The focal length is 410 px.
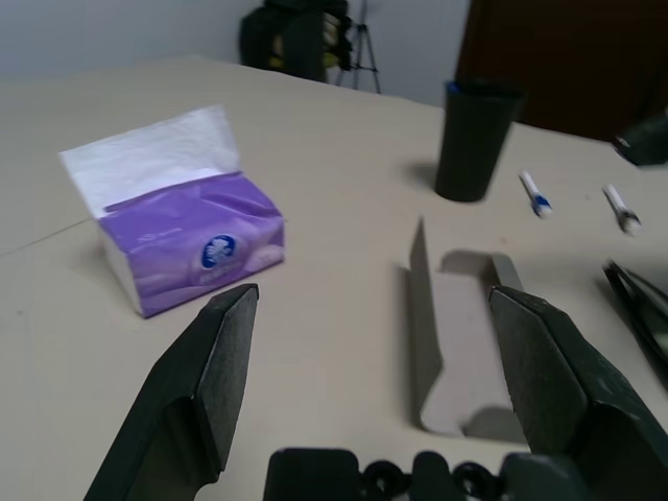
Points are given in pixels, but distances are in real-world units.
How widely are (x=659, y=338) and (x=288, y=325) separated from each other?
0.255m

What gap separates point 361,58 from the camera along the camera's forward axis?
2.152 metres

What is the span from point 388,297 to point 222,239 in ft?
0.423

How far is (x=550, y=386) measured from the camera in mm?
84

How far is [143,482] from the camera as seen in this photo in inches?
2.42

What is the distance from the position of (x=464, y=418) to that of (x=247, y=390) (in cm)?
12.3

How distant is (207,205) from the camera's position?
29.3cm

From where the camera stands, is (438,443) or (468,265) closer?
(438,443)

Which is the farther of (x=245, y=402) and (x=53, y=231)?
(x=53, y=231)

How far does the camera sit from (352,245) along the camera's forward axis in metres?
0.367

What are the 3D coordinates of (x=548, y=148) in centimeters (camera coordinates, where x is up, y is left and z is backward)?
(15.7, -32.0, -60.3)

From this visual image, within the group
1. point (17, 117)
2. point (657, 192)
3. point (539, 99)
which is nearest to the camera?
point (657, 192)

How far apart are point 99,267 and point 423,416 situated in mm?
267

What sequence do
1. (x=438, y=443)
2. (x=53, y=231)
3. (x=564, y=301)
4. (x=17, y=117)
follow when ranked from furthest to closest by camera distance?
(x=17, y=117), (x=53, y=231), (x=564, y=301), (x=438, y=443)

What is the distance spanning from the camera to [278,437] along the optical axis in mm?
212

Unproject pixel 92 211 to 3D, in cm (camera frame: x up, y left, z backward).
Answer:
(2.8, 15.8, -26.7)

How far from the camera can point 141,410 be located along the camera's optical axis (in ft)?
0.230

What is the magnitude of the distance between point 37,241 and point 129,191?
140 millimetres

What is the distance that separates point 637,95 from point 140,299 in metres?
2.009

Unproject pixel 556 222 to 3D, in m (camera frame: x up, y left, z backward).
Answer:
(0.032, -0.231, -0.418)

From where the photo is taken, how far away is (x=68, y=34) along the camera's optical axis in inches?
45.62

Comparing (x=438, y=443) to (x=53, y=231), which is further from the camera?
(x=53, y=231)

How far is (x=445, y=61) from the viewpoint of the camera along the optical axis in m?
2.024
